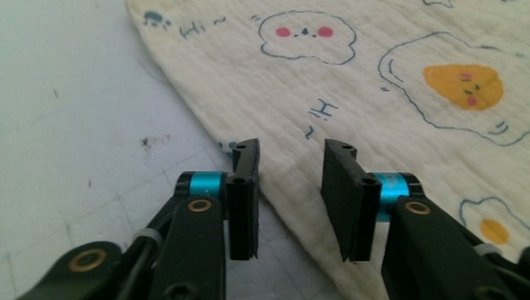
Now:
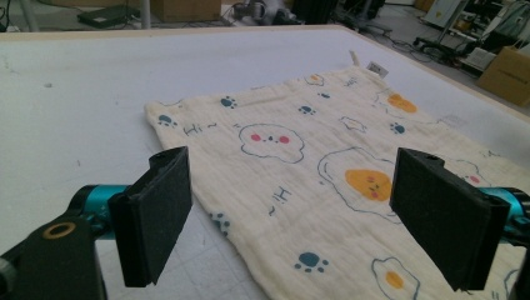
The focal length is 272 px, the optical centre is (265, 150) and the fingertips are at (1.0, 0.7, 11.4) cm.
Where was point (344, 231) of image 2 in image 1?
[423, 156]
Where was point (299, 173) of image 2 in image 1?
[349, 77]
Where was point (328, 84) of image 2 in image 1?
out of view
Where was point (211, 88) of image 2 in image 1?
out of view
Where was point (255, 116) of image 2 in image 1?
[282, 1]
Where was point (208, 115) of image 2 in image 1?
[213, 6]
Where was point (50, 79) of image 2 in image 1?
out of view
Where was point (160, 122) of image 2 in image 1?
[145, 21]
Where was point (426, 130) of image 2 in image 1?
out of view
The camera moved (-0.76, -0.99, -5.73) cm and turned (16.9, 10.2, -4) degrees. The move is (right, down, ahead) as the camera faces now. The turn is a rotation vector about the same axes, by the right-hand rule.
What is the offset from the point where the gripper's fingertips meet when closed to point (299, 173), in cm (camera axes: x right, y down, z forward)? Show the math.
Same point in image 1: (349, 77)
Lens distortion: small
Corrected for the turn = (349, 77) rotated by (-16.9, -10.2, 4) degrees = (298, 164)
Shift in y = 164 - 173 = -9 px, too small to triangulate
Estimated depth: about 20.7 cm
Right of the camera = (x - centre x) * depth / focal length = (299 - 265) * 20.7 / 272 = 2.6 cm
Down from the camera = (y - centre y) * depth / focal length = (173 - 150) * 20.7 / 272 = 1.8 cm
From the fingertips = (right, down, depth) - fingertips = (2.6, 1.8, 20.7) - (1.0, 0.7, 11.4) = (1.6, 1.1, 9.3) cm
Between the fingers? no
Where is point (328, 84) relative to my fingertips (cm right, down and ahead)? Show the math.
Same point in image 1: out of view, so can't triangulate
Estimated depth: about 34.1 cm
Right of the camera = (x - centre x) * depth / focal length = (328 - 265) * 34.1 / 272 = 7.9 cm
Down from the camera = (y - centre y) * depth / focal length = (84 - 150) * 34.1 / 272 = -8.3 cm
From the fingertips = (right, down, depth) - fingertips = (7.9, -8.3, 34.1) - (1.0, 0.7, 11.4) = (6.9, -9.0, 22.7) cm
Between the fingers? no
